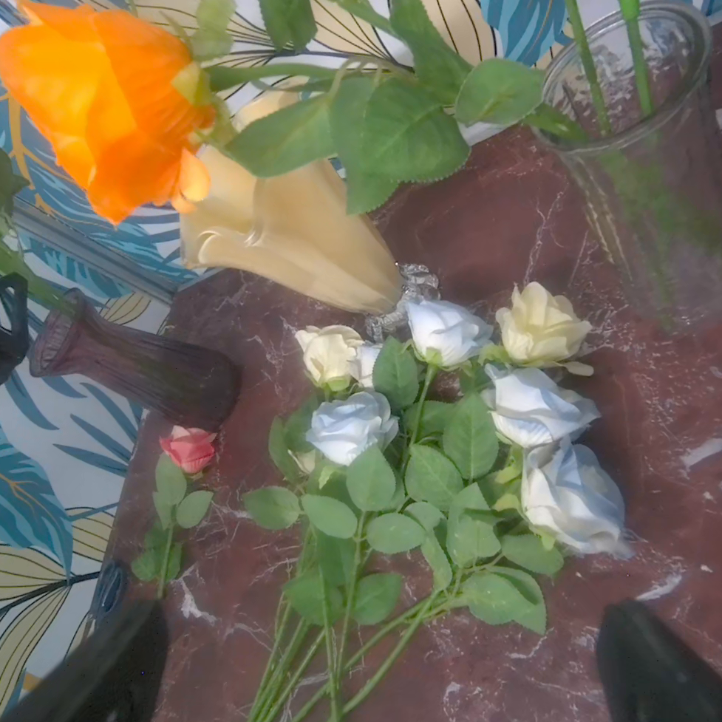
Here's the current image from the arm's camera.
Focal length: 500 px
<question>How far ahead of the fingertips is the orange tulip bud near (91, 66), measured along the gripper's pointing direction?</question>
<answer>101 millimeters.</answer>
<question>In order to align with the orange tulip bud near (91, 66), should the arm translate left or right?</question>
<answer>Left.</answer>
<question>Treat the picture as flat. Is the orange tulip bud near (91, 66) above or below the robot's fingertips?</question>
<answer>Above.</answer>
